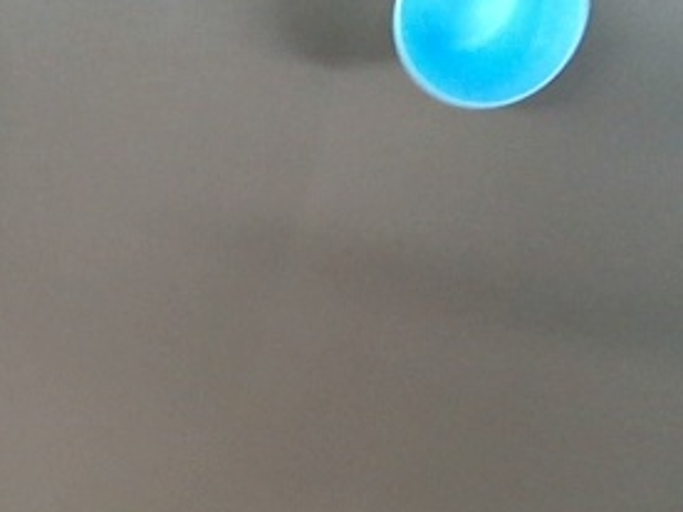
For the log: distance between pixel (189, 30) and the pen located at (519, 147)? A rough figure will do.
I can't spot any pen.
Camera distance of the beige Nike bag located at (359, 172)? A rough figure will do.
I can't see the beige Nike bag here.
How far away from the viewer does the sky blue cup located at (488, 8) sit? A rough figure will do.
49 centimeters
